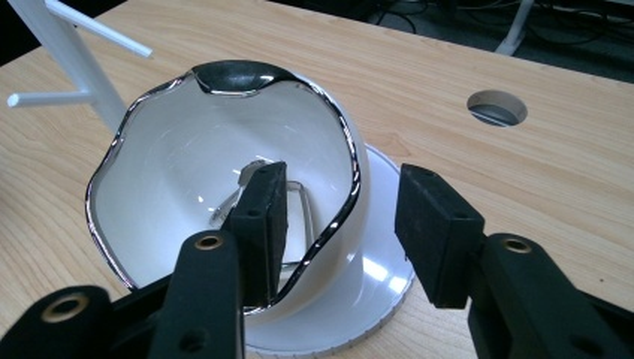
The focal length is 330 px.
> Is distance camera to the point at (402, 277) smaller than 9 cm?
no
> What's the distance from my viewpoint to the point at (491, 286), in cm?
about 6.5 cm
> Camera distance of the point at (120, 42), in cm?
about 18.3 cm
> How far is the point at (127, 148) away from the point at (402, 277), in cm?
about 17.0 cm
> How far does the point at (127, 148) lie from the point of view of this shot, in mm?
about 174 mm
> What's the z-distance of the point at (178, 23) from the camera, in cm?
about 44.0 cm
